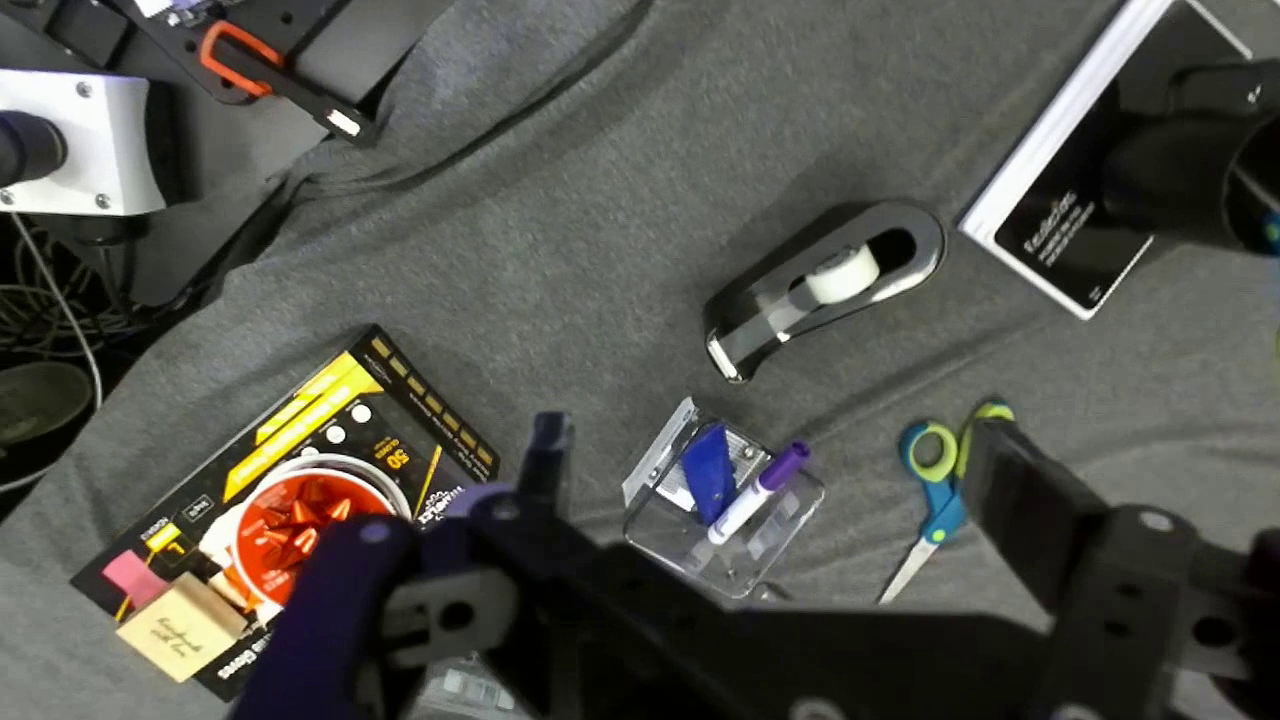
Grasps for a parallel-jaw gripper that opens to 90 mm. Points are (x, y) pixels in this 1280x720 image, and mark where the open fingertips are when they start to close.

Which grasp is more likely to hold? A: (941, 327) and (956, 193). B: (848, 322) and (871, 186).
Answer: B

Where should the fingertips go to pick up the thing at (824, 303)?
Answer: [[782, 236], [836, 328]]

